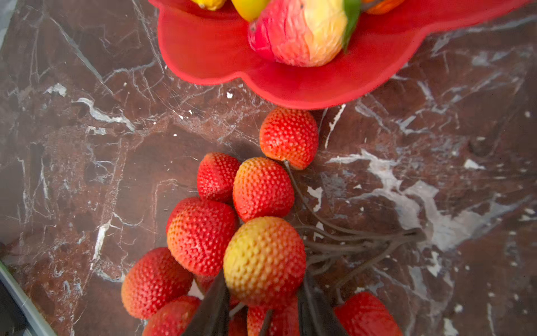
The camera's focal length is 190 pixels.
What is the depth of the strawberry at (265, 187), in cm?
10.9
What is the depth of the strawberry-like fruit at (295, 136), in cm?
11.7
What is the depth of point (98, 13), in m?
0.248
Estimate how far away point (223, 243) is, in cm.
10.7
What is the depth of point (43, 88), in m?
0.274
